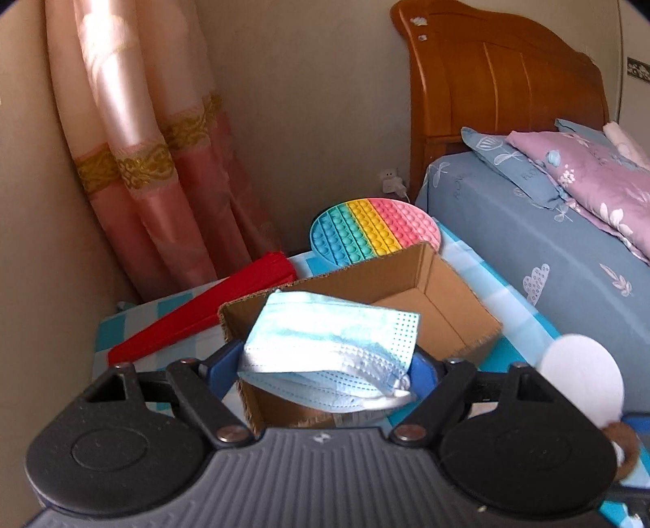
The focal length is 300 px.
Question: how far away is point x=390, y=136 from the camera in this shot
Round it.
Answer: 42 inches

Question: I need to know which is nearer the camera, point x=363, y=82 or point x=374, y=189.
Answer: Point x=363, y=82

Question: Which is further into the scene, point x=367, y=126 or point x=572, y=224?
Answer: Point x=367, y=126

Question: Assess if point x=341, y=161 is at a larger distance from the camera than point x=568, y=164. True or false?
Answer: True

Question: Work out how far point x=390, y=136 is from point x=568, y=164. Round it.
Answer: 26 inches

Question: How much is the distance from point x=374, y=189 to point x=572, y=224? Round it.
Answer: 31 inches

